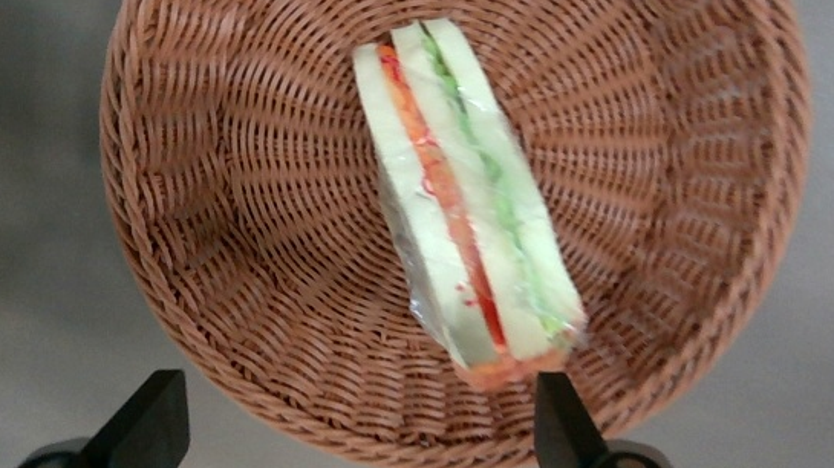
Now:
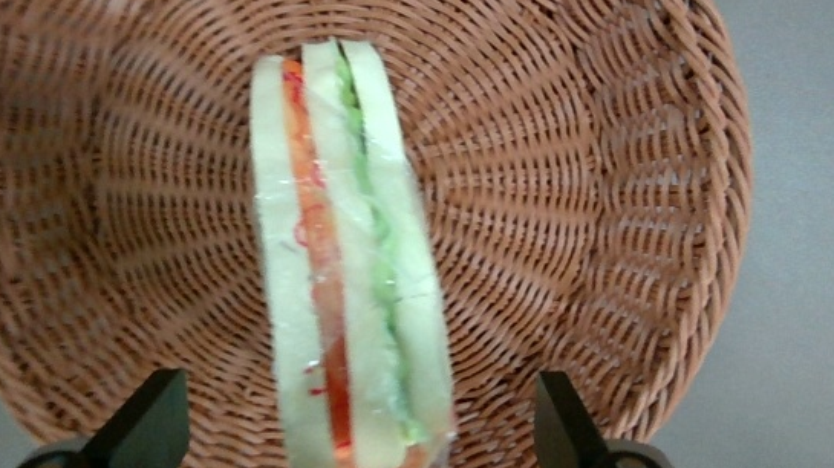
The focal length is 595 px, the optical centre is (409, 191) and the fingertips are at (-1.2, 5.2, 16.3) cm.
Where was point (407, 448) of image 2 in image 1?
[550, 337]
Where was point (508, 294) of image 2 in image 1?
[598, 219]
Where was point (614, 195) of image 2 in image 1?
[681, 116]
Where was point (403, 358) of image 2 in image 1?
[533, 268]
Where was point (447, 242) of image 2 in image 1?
[538, 181]
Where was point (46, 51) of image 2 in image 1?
[180, 74]
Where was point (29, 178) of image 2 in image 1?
[182, 182]
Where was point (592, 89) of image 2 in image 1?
[648, 24]
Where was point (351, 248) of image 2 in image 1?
[471, 190]
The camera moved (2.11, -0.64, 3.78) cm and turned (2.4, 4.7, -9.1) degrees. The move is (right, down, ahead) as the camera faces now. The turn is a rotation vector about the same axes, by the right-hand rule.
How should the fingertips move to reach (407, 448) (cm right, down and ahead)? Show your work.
In image 1: (550, 337)
Lens distortion: small
Corrected for the turn = (550, 337) rotated by (-2.4, -4.7, 9.1) degrees = (474, 378)
Shift in y = 378 − 448 = -70 px
Pixels from centre = 378 − 191 = 187 px
Depth = (focal length × move down − pixels from centre × move ahead) ÷ shift = (595 × (-0.64) − 187 × 3.78) ÷ (-70) = (-380.8 − 706.86) ÷ (-70) = -1087.66 ÷ (-70) = 15.5 cm
Right of the camera = (x − centre x) × depth ÷ focal length = (407 − 409) × 15.5 ÷ 595 = -0.1 cm
Down from the camera = (y − centre y) × depth ÷ focal length = (448 − 191) × 15.5 ÷ 595 = 6.7 cm
Offset = (right, down, depth) − fingertips = (-0.1, 6.7, 15.5) − (-1.2, 5.2, 16.3) = (1.1, 1.5, -0.8) cm
Between the fingers? maybe
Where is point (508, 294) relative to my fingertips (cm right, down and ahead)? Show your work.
In image 1: (598, 219)
Lens distortion: small
Corrected for the turn = (598, 219) rotated by (-2.4, -4.7, 9.1) degrees = (538, 268)
Shift in x = 538 − 508 = 30 px
Pixels from centre = 538 − 409 = 129 px
Depth = (focal length × move right − pixels from centre × move ahead) ÷ shift = (595 × 2.11 − 129 × 3.78) ÷ 30 = (1255.45 − 487.62) ÷ 30 = 767.83 ÷ 30 = 25.6 cm
Right of the camera = (x − centre x) × depth ÷ focal length = (508 − 409) × 25.6 ÷ 595 = 4.3 cm
Down from the camera = (y − centre y) × depth ÷ focal length = (294 − 191) × 25.6 ÷ 595 = 4.4 cm
Offset = (right, down, depth) − fingertips = (4.3, 4.4, 25.6) − (-1.2, 5.2, 16.3) = (5.5, -0.8, 9.3) cm
Between the fingers? no
